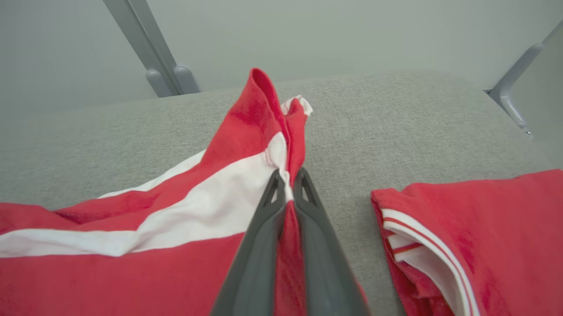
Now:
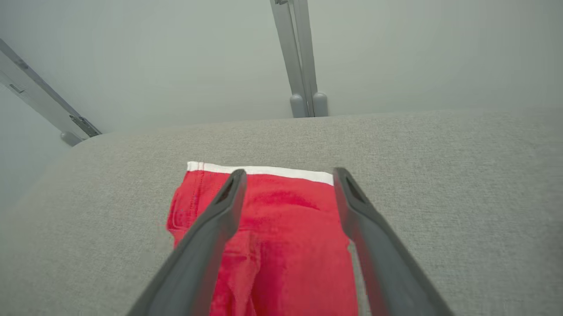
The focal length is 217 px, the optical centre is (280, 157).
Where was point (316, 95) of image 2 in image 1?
[176, 69]
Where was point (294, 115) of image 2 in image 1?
[158, 94]
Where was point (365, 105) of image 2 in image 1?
[236, 78]
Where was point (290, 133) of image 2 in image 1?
[95, 126]
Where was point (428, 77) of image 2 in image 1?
[289, 46]
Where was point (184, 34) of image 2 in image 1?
out of view
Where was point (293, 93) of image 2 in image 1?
[147, 68]
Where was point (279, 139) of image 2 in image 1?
[76, 136]
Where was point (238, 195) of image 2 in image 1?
on the gripper
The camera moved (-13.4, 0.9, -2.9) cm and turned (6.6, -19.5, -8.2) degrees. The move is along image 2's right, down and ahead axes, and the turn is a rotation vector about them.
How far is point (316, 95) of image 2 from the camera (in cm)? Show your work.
In image 1: (176, 69)
Lens distortion: small
Corrected for the turn = (176, 69) rotated by (-6.6, 19.5, 8.2) degrees = (269, 96)
Shift in x = 269 - 316 = -47 px
Pixels from centre = 269 - 280 = -11 px
Depth = (focal length * move right - pixels from centre * move ahead) / shift = (217 * (-13.4) - (-11) * (-2.9)) / (-47) = (-2907.8 - 31.9) / (-47) = -2939.7 / (-47) = 62.5 cm
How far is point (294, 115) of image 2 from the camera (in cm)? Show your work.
In image 1: (158, 94)
Lens distortion: small
Corrected for the turn = (158, 94) rotated by (-6.6, 19.5, 8.2) degrees = (251, 116)
Shift in x = 251 - 294 = -43 px
Pixels from centre = 251 - 280 = -29 px
Depth = (focal length * move right - pixels from centre * move ahead) / shift = (217 * (-13.4) - (-29) * (-2.9)) / (-43) = (-2907.8 - 84.1) / (-43) = -2991.9 / (-43) = 69.6 cm
